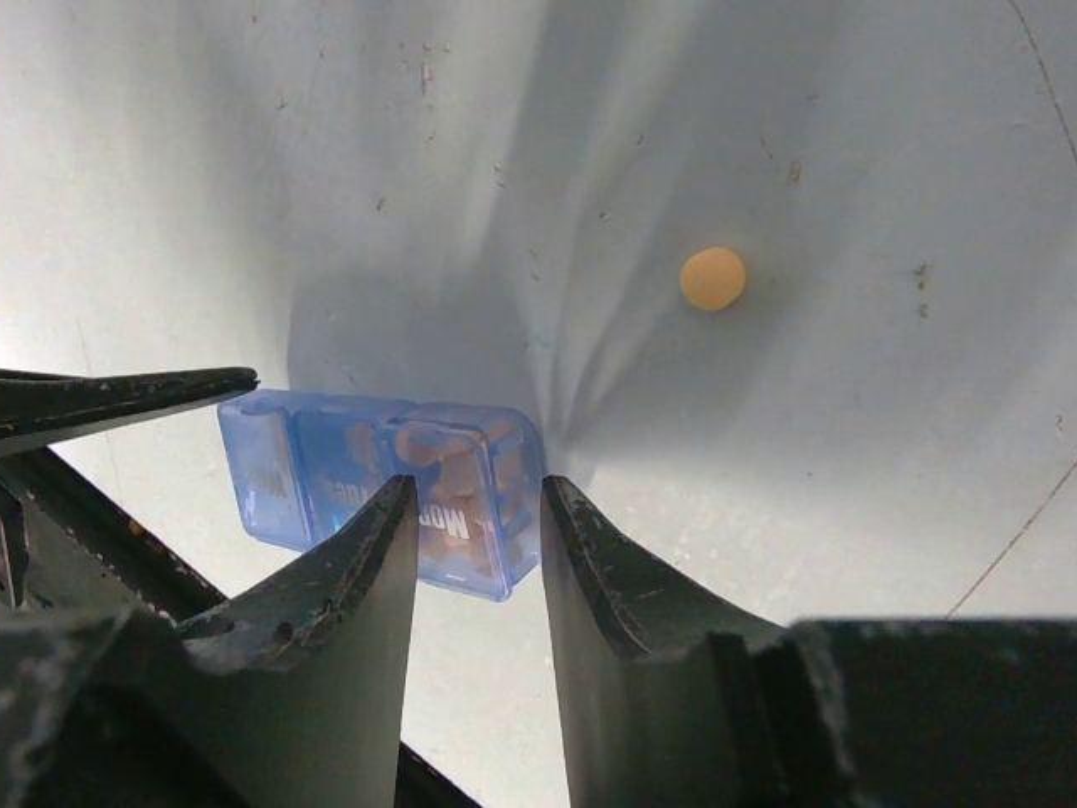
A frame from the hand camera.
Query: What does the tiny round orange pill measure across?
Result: 0.011 metres.
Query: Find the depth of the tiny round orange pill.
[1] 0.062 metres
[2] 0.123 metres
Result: [2] 0.123 metres
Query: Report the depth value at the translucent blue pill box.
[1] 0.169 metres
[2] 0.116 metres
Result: [1] 0.169 metres
